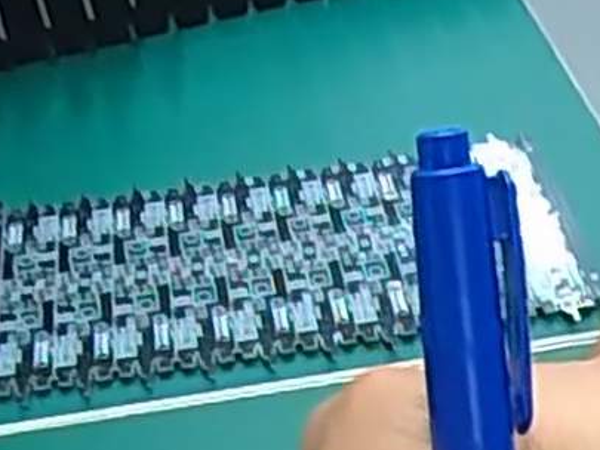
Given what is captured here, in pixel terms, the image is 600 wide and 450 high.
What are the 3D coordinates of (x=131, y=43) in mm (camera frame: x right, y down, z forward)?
(-62, -67, 427)

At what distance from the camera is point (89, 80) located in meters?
0.408

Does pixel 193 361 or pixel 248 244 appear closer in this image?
pixel 193 361

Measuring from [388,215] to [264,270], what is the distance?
0.041m

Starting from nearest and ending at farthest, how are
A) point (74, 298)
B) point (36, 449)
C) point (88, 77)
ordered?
1. point (36, 449)
2. point (74, 298)
3. point (88, 77)

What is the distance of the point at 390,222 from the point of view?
330mm

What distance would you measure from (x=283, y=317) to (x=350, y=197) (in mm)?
51

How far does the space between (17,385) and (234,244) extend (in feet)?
0.240

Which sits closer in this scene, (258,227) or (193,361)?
(193,361)

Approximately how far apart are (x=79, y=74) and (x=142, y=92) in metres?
0.025

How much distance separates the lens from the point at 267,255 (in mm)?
324

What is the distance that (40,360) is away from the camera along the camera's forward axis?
299 millimetres

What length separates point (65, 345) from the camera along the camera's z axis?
0.301 meters

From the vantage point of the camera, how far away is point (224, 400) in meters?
0.288

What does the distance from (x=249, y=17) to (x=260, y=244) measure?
131mm

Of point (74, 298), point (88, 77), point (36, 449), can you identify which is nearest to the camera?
point (36, 449)

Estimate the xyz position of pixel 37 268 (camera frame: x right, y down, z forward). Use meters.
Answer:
(-0.074, 0.012, 0.325)

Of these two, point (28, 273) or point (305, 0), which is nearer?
point (28, 273)

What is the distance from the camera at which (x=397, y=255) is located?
1.047 ft

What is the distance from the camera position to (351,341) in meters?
0.297

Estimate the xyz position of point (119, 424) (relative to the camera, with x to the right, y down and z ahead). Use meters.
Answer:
(-0.045, 0.049, 0.284)

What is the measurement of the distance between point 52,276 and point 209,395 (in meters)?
0.064

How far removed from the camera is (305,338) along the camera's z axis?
0.299 m
